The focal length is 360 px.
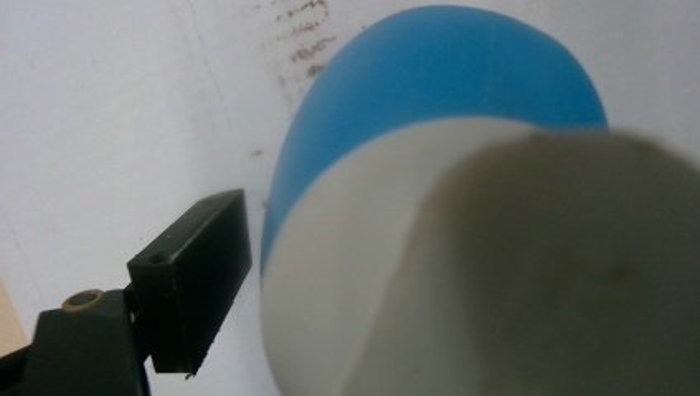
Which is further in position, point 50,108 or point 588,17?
point 50,108

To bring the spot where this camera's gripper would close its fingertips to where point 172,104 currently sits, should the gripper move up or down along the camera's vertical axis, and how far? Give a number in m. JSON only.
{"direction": "up", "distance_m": 0.065}

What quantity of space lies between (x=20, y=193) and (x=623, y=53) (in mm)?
381

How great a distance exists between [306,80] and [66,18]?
155mm

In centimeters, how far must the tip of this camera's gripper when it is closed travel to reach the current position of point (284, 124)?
12.3

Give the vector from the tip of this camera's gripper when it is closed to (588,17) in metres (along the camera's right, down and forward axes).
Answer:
(0.115, -0.102, 0.072)

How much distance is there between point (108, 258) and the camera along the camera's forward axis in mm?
245

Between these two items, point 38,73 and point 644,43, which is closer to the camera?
point 644,43

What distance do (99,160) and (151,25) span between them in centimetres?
9.3

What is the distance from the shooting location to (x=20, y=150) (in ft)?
0.781

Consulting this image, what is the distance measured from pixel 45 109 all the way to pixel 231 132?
0.127m

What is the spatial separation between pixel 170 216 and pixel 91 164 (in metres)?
0.063

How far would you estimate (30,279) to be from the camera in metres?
0.255

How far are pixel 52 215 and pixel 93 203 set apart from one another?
0.034 metres

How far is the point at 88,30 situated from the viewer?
21.8cm

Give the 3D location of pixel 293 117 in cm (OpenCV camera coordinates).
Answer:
(-3.4, -4.8, 21.3)

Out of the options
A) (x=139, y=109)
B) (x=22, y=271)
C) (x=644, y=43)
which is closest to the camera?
(x=644, y=43)

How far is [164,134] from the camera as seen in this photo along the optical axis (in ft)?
0.735

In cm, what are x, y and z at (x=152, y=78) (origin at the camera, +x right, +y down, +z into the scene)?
(-12.1, -7.4, 21.9)

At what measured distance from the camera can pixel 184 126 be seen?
22.2 cm

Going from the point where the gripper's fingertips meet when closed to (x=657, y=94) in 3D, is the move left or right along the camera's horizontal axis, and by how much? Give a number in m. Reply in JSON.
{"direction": "right", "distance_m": 0.153}

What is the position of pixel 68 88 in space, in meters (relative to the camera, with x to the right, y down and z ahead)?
(-0.180, -0.070, 0.226)

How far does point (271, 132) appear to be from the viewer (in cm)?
21.6

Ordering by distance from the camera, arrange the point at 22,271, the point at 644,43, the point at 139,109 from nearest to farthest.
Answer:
the point at 644,43 → the point at 139,109 → the point at 22,271

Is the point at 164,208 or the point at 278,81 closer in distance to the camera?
the point at 278,81

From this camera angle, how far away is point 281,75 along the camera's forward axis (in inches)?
8.23

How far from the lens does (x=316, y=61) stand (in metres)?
0.206
